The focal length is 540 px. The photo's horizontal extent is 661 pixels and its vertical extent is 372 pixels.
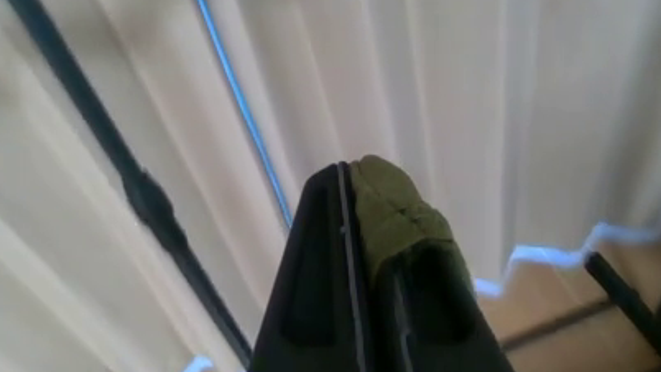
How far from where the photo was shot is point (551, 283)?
122.4 centimetres

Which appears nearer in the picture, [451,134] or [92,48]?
[92,48]

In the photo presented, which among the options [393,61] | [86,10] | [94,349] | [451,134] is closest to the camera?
[86,10]

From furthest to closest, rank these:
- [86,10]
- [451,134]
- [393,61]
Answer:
[451,134] > [393,61] > [86,10]

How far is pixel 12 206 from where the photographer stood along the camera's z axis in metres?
0.745

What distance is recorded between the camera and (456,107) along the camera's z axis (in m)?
0.865

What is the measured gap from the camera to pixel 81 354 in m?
1.101

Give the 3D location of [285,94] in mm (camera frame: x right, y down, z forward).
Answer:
(-63, -126, 738)

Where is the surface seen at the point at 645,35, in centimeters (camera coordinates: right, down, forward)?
(48.4, -23.2, 84.8)

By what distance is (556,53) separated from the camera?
0.874 metres

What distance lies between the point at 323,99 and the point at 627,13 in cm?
46.4

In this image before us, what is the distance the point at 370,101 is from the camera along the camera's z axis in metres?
0.778

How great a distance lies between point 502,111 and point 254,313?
64.1 centimetres

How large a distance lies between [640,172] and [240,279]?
84.3 cm

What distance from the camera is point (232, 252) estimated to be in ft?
3.250

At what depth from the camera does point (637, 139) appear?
1.041 metres

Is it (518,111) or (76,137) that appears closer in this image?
(76,137)

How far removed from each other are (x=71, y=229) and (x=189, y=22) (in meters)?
0.415

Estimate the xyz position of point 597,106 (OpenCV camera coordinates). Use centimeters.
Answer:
(45.2, -13.6, 93.1)

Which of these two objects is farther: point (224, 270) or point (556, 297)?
point (556, 297)

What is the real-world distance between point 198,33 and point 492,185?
1.955 ft

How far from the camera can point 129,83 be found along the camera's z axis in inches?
27.22

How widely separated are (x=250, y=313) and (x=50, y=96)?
63.8 cm
